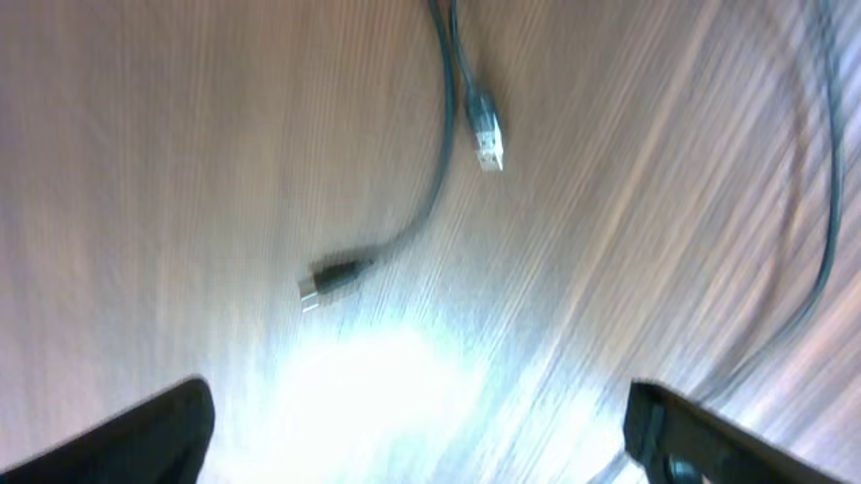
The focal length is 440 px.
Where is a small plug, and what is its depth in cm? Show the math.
Position in the image: (482, 114)
Endpoints: (476, 89), (495, 170)
Span in the image = √((495 − 476)² + (170 − 89)²) = 83 px
Actual span ≈ 4.0 cm
Distance from the camera = focal length × actual span ÷ span in the image = 440 × 4.0 ÷ 83 = 21.2 cm
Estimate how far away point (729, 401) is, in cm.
23.3
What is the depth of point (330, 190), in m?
0.244
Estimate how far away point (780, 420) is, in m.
0.230
